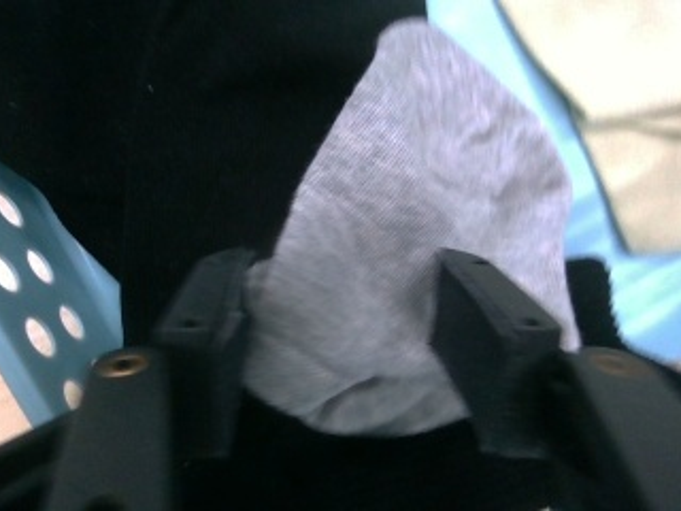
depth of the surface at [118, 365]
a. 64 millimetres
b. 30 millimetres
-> a
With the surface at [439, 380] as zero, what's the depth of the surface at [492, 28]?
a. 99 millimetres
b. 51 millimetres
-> b
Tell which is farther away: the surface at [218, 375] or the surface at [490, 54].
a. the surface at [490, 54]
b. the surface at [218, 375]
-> a
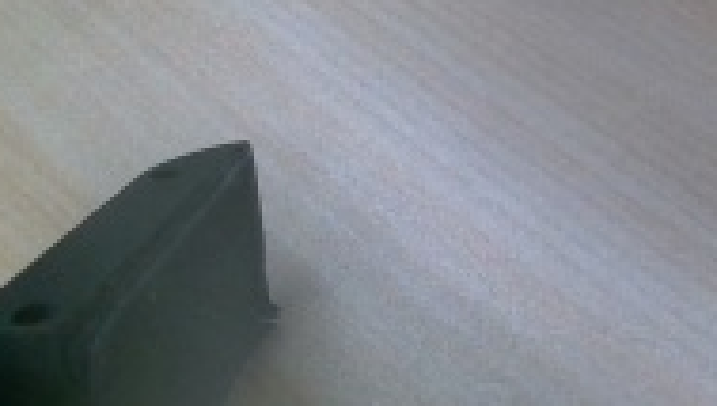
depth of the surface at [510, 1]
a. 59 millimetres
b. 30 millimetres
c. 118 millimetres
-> c
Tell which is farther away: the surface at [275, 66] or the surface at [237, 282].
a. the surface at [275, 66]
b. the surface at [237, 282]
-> a
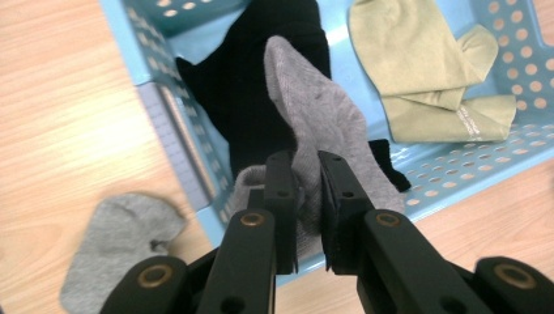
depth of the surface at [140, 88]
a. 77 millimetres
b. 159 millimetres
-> b
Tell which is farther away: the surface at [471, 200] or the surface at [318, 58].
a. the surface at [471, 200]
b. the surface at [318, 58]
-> a
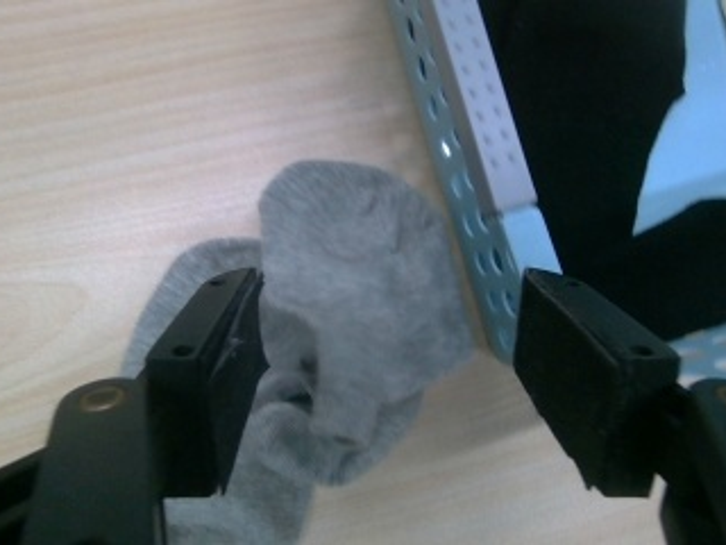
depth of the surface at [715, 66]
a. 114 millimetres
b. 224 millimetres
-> b
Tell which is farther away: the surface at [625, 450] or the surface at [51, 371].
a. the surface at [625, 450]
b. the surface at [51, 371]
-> b
